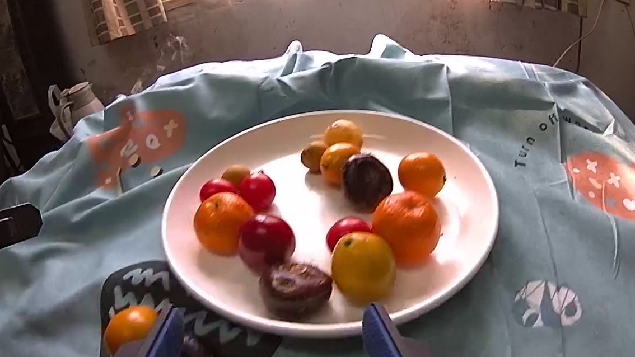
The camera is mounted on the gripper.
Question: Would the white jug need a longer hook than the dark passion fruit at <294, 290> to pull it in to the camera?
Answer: yes

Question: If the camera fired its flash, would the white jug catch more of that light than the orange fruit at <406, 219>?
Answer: no

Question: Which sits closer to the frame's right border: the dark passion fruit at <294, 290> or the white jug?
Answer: the dark passion fruit

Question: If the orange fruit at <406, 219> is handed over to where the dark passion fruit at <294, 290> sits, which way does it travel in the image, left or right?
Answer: left

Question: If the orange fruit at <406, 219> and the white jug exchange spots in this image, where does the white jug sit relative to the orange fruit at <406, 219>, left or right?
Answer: right

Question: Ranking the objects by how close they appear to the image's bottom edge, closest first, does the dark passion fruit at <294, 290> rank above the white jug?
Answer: yes

